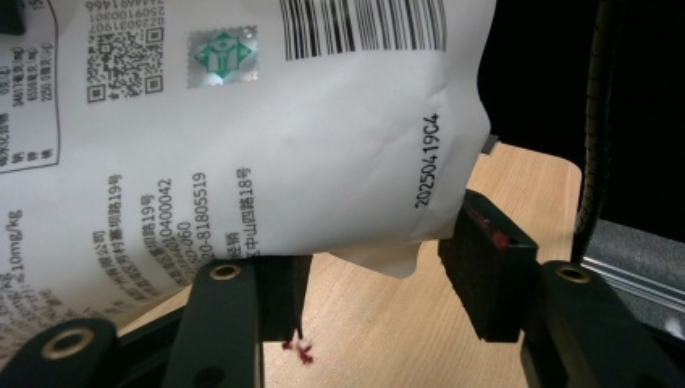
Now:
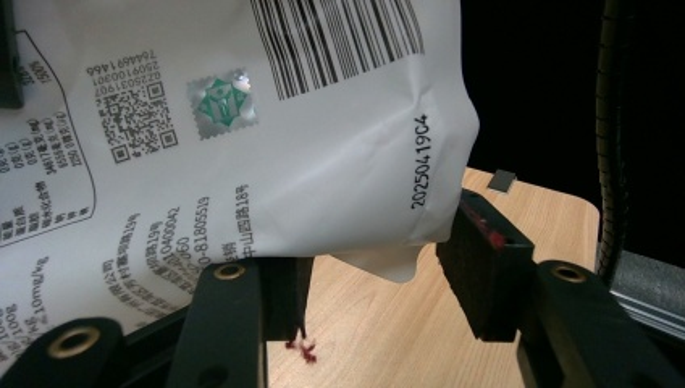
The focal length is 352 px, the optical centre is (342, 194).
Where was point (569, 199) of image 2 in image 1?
[552, 160]
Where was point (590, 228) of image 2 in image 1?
[571, 187]
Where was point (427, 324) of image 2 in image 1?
[404, 281]
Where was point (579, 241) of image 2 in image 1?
[560, 199]
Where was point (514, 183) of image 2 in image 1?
[497, 146]
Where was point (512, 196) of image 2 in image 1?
[495, 158]
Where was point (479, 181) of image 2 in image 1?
hidden
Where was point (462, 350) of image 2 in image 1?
[440, 304]
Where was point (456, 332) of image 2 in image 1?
[434, 288]
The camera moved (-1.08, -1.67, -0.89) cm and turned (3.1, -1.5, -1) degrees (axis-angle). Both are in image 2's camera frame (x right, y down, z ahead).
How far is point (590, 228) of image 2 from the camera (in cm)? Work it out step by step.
Match in image 1: (571, 187)
Lens distortion: small
With the camera's turn undone = (571, 187) rotated by (-3.1, 1.5, 1) degrees = (584, 210)
Disparity in y = 210 − 228 = -18 px
Pixels from centre = 210 − 194 = 16 px
Depth = (focal length × move down − pixels from centre × move ahead) / disparity = (352 × (-1.67) − 16 × (-0.89)) / (-18) = (-587.84 − (-14.24)) / (-18) = -573.6 / (-18) = 31.9 cm
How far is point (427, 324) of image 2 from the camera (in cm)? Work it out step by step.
Match in image 1: (404, 281)
Lens distortion: small
With the camera's turn undone = (404, 281) rotated by (-3.1, 1.5, 1) degrees = (413, 303)
Disparity in y = 303 − 324 = -21 px
Pixels from centre = 303 − 194 = 109 px
Depth = (focal length × move down − pixels from centre × move ahead) / disparity = (352 × (-1.67) − 109 × (-0.89)) / (-21) = (-587.84 − (-97.01)) / (-21) = -490.83 / (-21) = 23.4 cm
